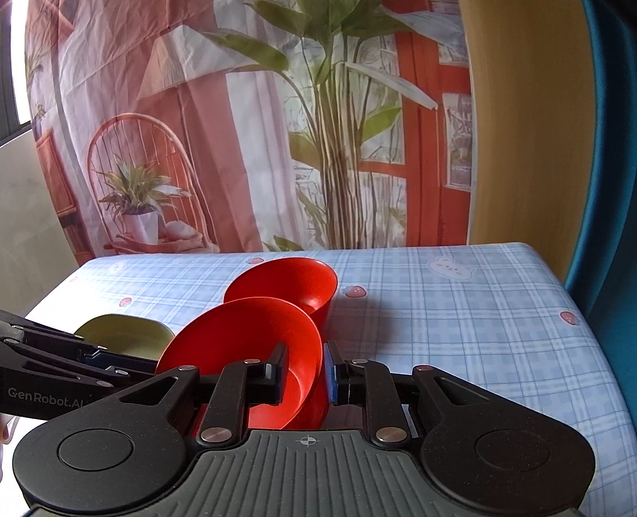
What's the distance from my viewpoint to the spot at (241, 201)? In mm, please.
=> Depth: 572 mm.
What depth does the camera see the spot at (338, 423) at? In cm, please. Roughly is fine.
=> Roughly 22 cm.
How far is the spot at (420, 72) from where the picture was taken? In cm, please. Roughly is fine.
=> 34 cm, roughly.
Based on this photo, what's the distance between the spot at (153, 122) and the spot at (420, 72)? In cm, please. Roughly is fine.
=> My estimate is 52 cm.
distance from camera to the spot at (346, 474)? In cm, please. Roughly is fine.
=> Close to 5 cm.
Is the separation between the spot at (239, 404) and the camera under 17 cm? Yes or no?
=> yes
